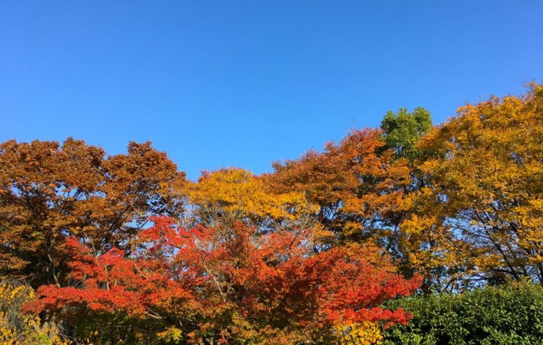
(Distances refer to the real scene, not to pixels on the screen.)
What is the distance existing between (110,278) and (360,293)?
7.19m

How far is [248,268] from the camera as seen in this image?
833 cm

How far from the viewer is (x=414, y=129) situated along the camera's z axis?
18.9 metres

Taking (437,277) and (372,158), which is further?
(372,158)

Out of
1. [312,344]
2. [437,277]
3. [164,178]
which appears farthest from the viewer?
[164,178]

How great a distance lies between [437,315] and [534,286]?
7.09ft

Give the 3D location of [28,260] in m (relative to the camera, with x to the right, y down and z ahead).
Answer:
(-11.70, 4.24, 17.45)

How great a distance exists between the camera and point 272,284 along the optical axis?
26.3 feet

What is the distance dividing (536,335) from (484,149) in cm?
716

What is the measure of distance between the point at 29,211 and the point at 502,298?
16.6 meters

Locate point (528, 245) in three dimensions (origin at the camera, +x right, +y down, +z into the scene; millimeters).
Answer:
(7512, 2119, 10609)

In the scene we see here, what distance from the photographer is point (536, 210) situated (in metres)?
10.9

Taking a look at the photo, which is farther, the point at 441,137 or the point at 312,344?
the point at 441,137

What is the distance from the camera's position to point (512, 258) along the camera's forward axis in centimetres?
1211

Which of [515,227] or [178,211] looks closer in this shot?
[515,227]

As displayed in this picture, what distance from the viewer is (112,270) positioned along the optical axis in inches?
414

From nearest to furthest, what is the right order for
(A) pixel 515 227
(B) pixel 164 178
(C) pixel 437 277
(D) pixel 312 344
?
(D) pixel 312 344
(A) pixel 515 227
(C) pixel 437 277
(B) pixel 164 178

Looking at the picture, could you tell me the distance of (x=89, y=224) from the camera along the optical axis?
52.0 ft

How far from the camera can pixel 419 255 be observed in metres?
13.2

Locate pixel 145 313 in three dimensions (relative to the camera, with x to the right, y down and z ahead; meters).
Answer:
(-3.01, 3.33, 8.62)

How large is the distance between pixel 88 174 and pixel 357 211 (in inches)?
473

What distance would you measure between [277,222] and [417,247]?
5774 millimetres

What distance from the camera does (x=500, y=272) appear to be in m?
12.6
